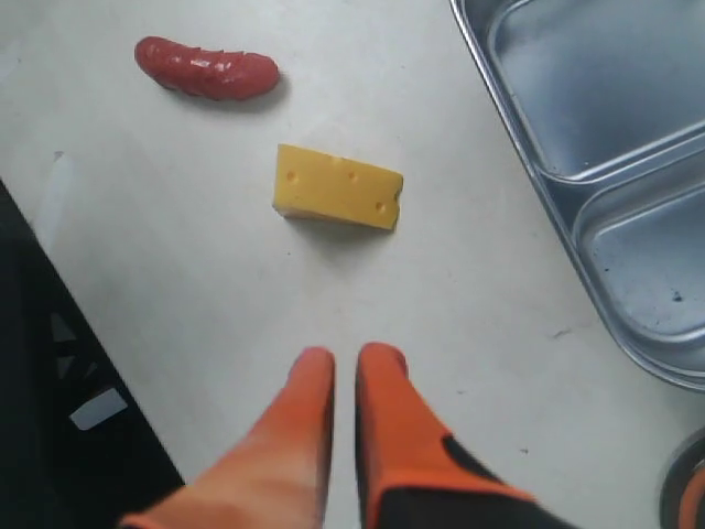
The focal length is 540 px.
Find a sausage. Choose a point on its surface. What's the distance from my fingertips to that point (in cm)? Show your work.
Where the fingertips would meet: pixel (348, 385), depth ≈ 12.0 cm
Sausage: pixel (192, 71), depth ≈ 32.7 cm
Ahead = object depth - fingertip depth = 32.7 - 12.0 = 20.7 cm
Right of the fingertips ≈ -9.4 cm
Down from the fingertips ≈ -13.4 cm
Distance = sqrt(ahead^2 + right^2 + down^2) = sqrt(20.7^2 + (-9.4)^2 + (-13.4)^2) = 26.4 cm
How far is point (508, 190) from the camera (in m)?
0.288
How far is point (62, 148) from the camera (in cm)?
38.7
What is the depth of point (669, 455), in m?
0.252
